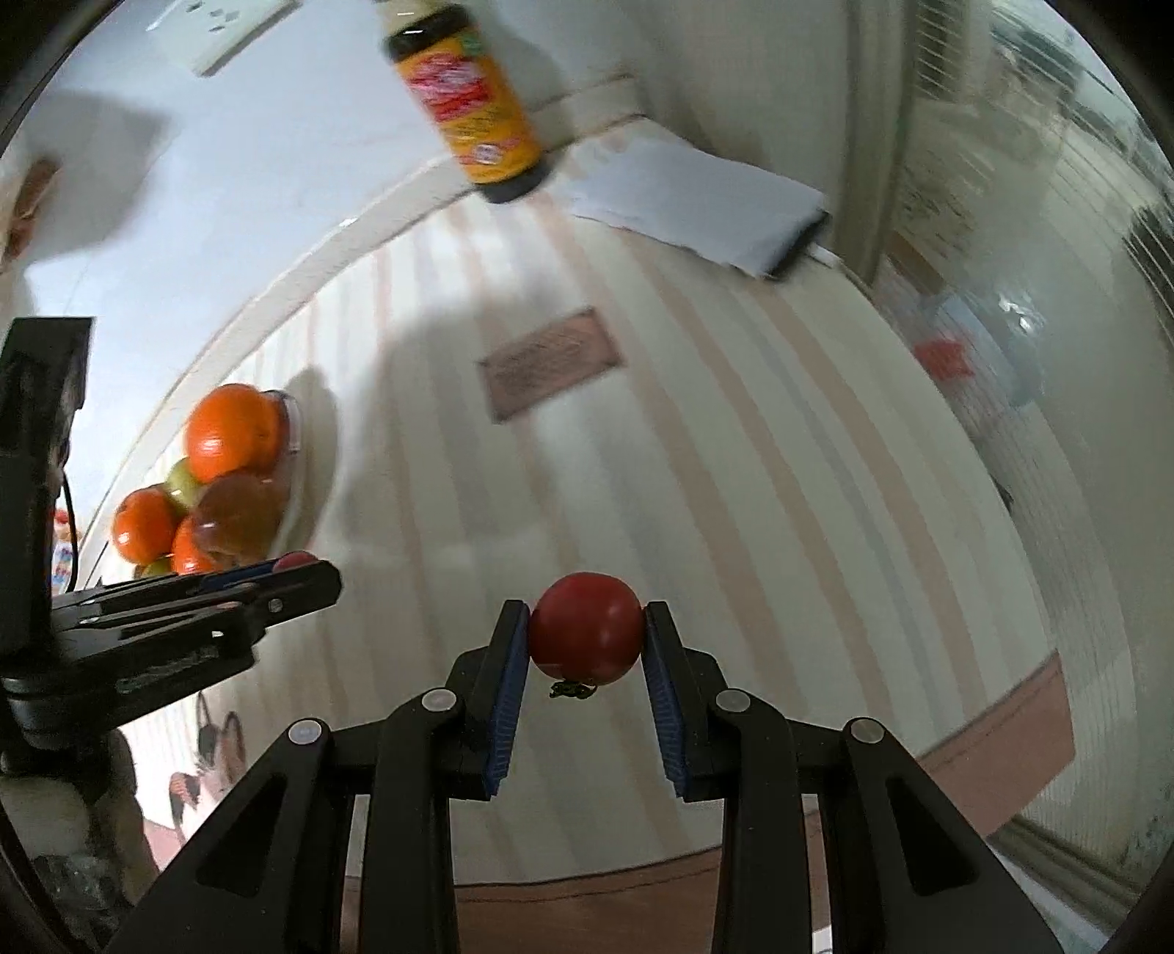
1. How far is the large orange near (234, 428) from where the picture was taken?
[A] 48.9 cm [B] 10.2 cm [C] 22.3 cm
[C]
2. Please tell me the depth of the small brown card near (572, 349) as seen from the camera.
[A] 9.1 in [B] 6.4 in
[A]
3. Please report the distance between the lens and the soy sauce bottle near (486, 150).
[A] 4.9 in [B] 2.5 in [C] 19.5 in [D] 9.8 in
[D]
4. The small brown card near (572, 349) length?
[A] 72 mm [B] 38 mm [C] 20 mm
[A]
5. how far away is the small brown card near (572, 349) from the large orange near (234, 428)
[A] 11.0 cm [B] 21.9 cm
[B]
